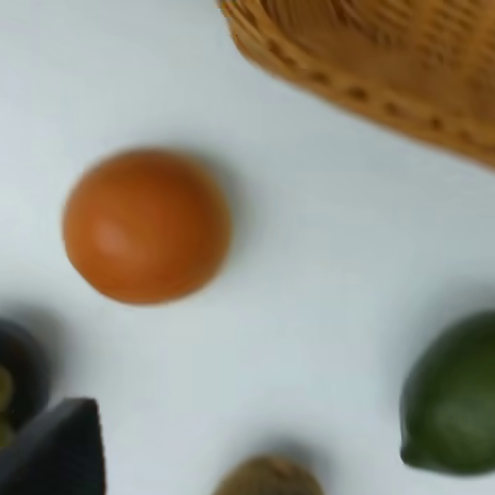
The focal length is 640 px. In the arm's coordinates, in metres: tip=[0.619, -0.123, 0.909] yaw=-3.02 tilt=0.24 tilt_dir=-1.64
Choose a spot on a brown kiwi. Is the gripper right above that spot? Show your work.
Brown kiwi: at (268, 485)
Going straight down, the gripper lands at: (296, 269)
Gap right in the picture ≈ -0.014 m
Gap up in the picture ≈ -0.084 m
Picture right, in the arm's axes = (cos(yaw), sin(yaw)) = (cos(-3.02), sin(-3.02)) = (-0.993, -0.121)
Picture up, in the arm's axes = (-sin(yaw), cos(yaw)) = (0.121, -0.993)
Move = gap right · picture right + gap up · picture up = -0.014 · (-0.993, -0.121) + (-0.084) · (0.121, -0.993) = (0.004, 0.085) m
Goal = tip + move = (0.619, -0.123) + (0.004, 0.085) = (0.623, -0.038) m
Distance to move = √(0.004² + 0.085²) = 0.085 m
Lined up (within 0.02 m)? 0.085 ≥ 0.02, so no
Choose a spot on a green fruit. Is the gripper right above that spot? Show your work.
Green fruit: at (481, 392)
Going straight down, the gripper lands at: (296, 269)
Gap right in the picture ≈ 0.067 m
Gap up in the picture ≈ -0.037 m
Picture right, in the arm's axes = (cos(yaw), sin(yaw)) = (cos(-3.02), sin(-3.02)) = (-0.993, -0.121)
Picture up, in the arm's axes = (-sin(yaw), cos(yaw)) = (0.121, -0.993)
Move = gap right · picture right + gap up · picture up = 0.067 · (-0.993, -0.121) + (-0.037) · (0.121, -0.993) = (-0.071, 0.029) m
Goal = tip + move = (0.619, -0.123) + (-0.071, 0.029) = (0.548, -0.094) m
Distance to move = √((-0.071)² + 0.029²) = 0.077 m
Lined up (within 0.02 m)? 0.077 ≥ 0.02, so no
